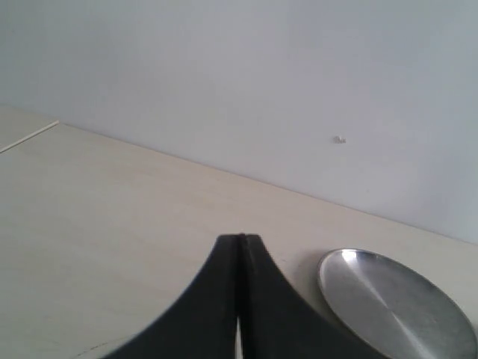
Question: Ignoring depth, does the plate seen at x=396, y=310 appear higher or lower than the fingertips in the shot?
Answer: lower

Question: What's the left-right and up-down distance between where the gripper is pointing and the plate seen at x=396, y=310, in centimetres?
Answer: right 19.6 and down 26.3

